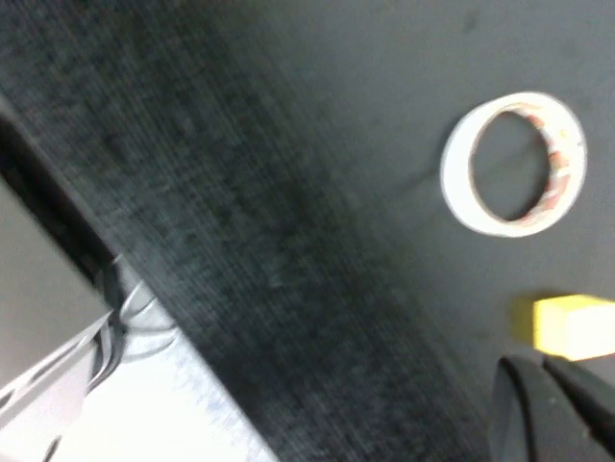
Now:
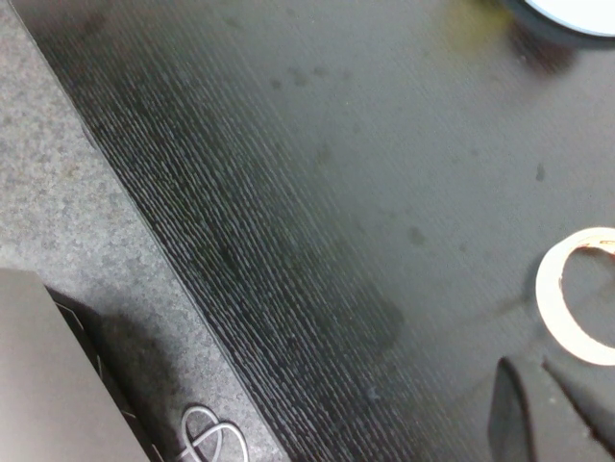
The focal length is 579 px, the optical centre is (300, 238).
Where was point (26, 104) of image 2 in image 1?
out of view
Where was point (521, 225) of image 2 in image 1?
[439, 90]
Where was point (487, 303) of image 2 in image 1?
[395, 181]
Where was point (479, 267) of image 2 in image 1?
[391, 141]
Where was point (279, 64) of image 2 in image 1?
out of view
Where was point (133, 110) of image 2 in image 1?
out of view
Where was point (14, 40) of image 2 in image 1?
out of view
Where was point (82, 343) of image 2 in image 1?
out of view
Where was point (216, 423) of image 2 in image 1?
hidden
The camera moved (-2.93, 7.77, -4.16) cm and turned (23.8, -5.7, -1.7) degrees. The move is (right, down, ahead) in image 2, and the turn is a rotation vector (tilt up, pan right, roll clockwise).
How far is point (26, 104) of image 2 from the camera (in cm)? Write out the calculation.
Same point in image 1: out of view, so can't triangulate
Estimated depth ≈ 128.8 cm
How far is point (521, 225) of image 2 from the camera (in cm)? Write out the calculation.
Same point in image 1: (439, 90)
Lens distortion: small
Corrected for the turn = (439, 90) rotated by (-23.8, 5.7, 1.7) degrees = (500, 339)
Parallax in y = 339 − 225 = 114 px
Pixels from centre = 339 − 238 = 101 px
Depth = (focal length × move down − pixels from centre × move ahead) ÷ parallax = (579 × 7.77 − 101 × (-4.16)) ÷ 114 = (4498.83 − (-420.16)) ÷ 114 = 4918.99 ÷ 114 = 43.1 cm
